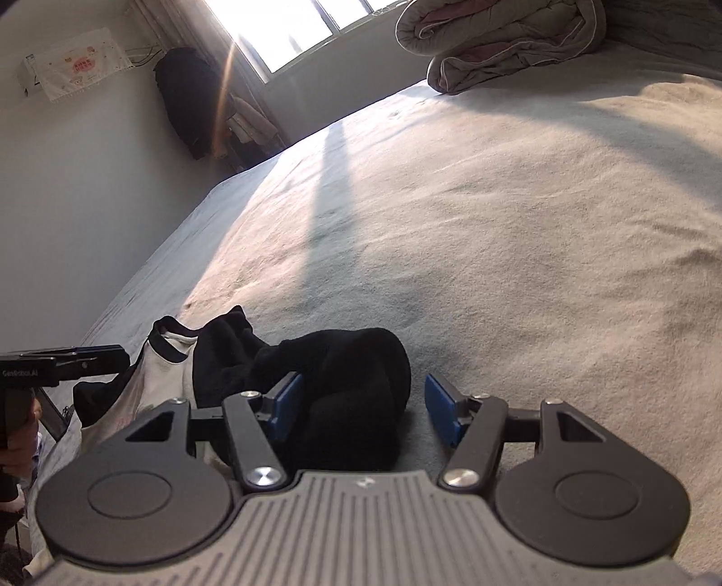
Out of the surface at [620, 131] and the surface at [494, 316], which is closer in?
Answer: The surface at [494, 316] is closer to the camera.
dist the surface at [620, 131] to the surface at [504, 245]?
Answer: I'd say 18.6 centimetres.
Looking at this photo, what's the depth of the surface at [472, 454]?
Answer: I'd estimate 6.6 centimetres.
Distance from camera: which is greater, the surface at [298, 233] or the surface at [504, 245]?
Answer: The surface at [298, 233].
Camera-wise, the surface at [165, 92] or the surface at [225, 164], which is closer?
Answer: The nearer one is the surface at [165, 92].
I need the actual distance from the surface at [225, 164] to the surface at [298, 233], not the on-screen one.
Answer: It's about 256.6 centimetres.
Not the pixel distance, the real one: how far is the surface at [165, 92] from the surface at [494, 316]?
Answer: About 291.8 centimetres apart.
